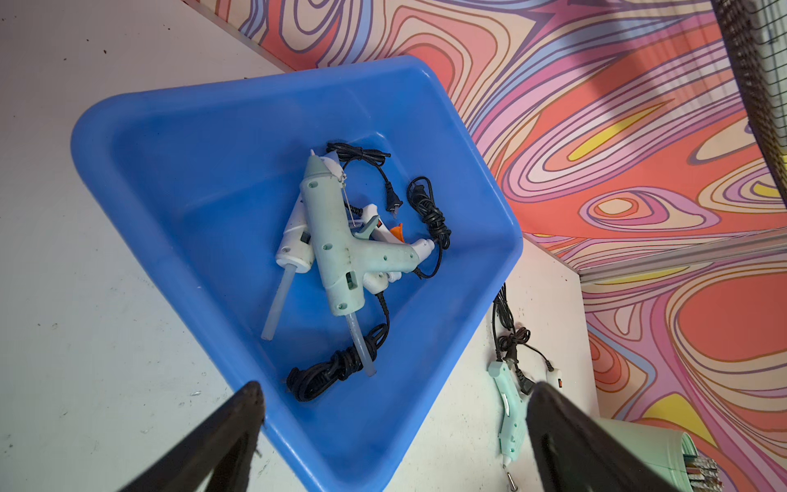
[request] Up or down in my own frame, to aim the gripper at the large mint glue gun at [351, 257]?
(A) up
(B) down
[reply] (B) down
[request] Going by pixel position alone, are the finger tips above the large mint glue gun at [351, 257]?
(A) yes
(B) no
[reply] (B) no
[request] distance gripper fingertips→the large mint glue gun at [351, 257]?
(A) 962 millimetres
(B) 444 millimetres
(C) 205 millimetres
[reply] (C) 205 millimetres
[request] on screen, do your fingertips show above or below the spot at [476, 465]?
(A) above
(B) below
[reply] (A) above
